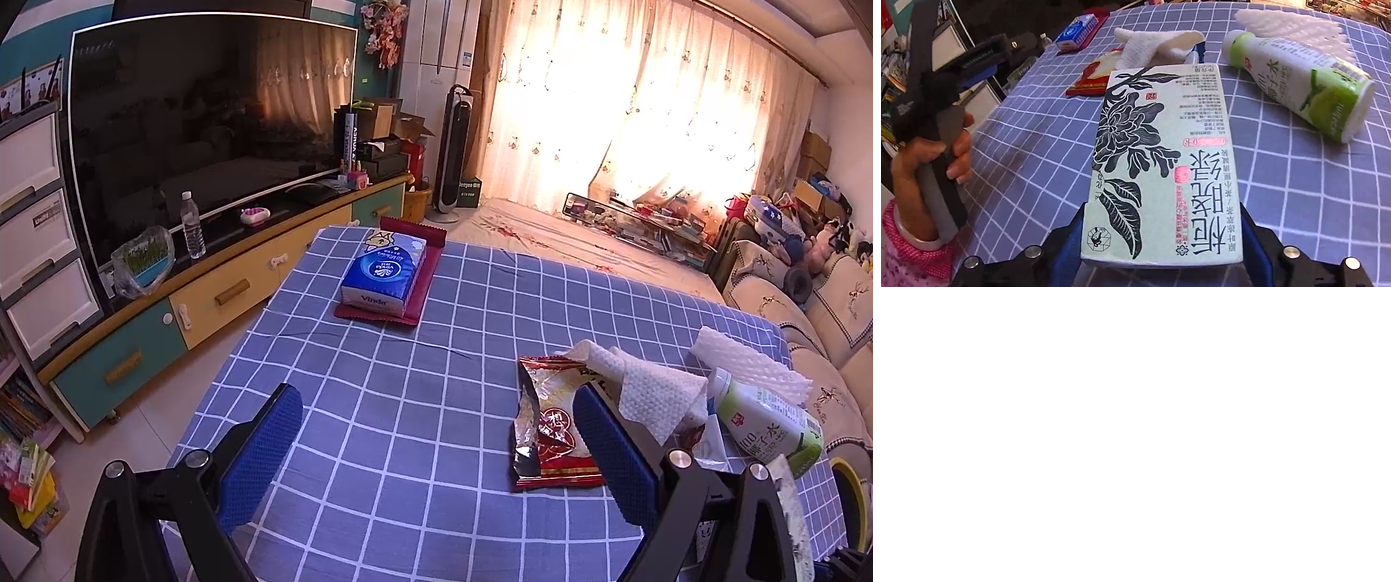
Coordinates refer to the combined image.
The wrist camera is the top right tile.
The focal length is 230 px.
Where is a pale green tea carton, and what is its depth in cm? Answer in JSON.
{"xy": [1164, 147], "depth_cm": 10.9}
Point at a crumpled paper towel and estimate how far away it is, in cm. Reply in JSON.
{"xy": [1153, 46], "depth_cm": 20.6}
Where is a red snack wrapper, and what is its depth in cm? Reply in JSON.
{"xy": [1093, 76], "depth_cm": 23.9}
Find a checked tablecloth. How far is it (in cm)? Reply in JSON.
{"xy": [1313, 203], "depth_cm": 12.0}
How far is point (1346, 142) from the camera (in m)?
0.128
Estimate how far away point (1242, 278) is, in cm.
10.6
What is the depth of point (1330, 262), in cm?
9.4
